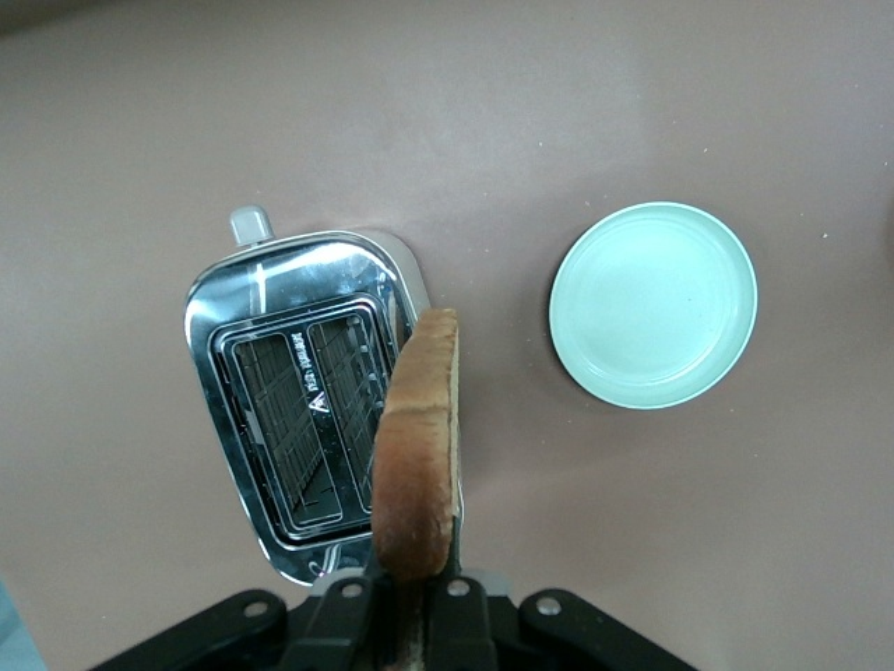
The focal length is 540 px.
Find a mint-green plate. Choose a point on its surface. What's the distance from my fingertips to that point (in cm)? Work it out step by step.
Where the fingertips would meet: pixel (417, 546), depth ≈ 16.4 cm
Mint-green plate: pixel (653, 304), depth ≈ 52.9 cm
Forward = object depth - fingertip depth = 52.9 - 16.4 = 36.5 cm
Right of the fingertips ≈ 20.8 cm
Down from the fingertips ≈ -9.9 cm
Total distance = sqrt(forward^2 + right^2 + down^2) = sqrt(36.5^2 + 20.8^2 + (-9.9)^2) = 43.2 cm
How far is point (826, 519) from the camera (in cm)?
58.5
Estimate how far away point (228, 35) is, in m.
0.479
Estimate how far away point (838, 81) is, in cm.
49.4
